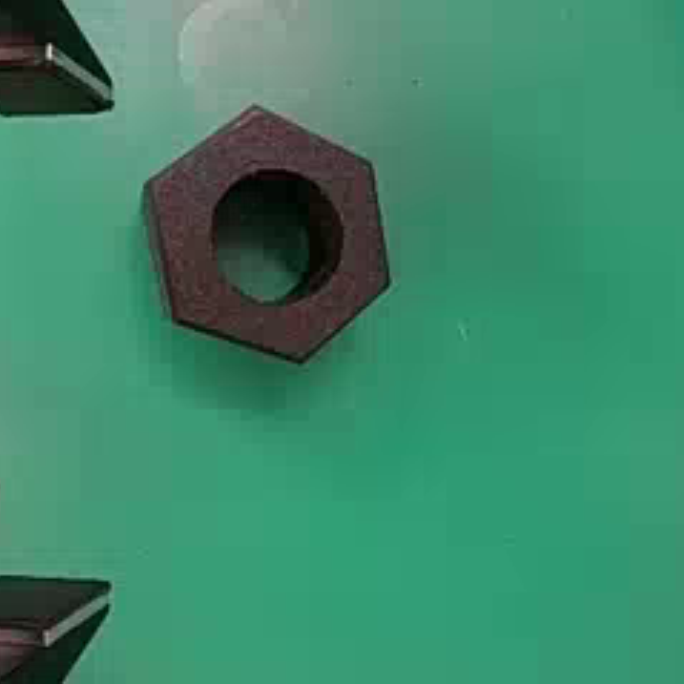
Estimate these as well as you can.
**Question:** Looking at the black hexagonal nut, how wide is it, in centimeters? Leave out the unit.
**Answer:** 9.7

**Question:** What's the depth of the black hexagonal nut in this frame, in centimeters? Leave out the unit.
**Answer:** 23.4

